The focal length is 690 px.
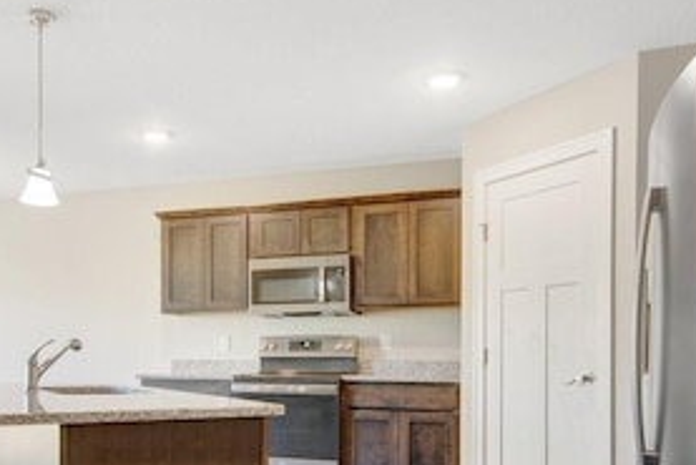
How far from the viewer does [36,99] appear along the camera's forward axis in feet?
12.0

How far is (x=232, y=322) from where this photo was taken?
17.4 ft

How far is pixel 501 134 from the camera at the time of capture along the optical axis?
4159mm

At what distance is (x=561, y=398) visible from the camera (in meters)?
3.59

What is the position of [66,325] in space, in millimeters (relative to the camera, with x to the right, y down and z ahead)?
(-2428, 797, 5624)

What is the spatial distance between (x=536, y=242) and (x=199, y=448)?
8.17 ft

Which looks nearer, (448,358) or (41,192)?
(41,192)

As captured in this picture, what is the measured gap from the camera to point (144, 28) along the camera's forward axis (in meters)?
2.93

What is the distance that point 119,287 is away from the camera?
5.55m

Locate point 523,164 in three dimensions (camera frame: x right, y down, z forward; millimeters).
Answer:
(895, -325, 3953)

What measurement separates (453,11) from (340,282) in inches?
88.0

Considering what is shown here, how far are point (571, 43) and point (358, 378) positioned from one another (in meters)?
2.29

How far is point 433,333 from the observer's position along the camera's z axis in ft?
16.0

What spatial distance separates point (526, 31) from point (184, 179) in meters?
3.11

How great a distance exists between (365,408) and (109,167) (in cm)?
255

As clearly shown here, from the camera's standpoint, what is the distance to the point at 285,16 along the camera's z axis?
2.91m

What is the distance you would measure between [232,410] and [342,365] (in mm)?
3146

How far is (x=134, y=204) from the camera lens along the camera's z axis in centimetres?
566

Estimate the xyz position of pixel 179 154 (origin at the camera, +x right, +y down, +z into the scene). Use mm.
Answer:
(-1192, -518, 4818)

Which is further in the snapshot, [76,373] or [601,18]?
[76,373]

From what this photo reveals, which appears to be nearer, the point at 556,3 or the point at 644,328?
the point at 644,328

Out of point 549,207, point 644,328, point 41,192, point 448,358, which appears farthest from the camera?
point 448,358

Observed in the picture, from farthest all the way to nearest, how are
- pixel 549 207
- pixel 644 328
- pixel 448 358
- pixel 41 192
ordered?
pixel 448 358
pixel 549 207
pixel 41 192
pixel 644 328
